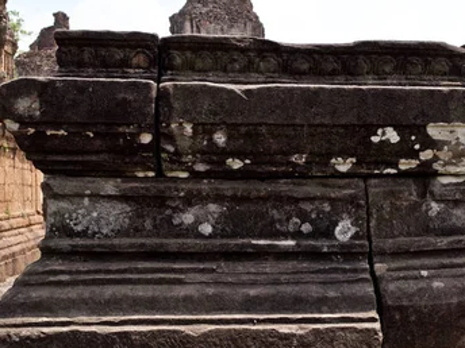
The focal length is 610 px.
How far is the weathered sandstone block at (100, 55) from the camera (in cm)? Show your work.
Edge pixels: (55, 52), (158, 56)
Real size ≈ 38.4 cm
Size in pixels = √((158 - 55)² + (56 - 52)²) = 103 px
Depth = focal length · real size / size in pixels = 610 · 38.4 / 103 = 227.4 cm
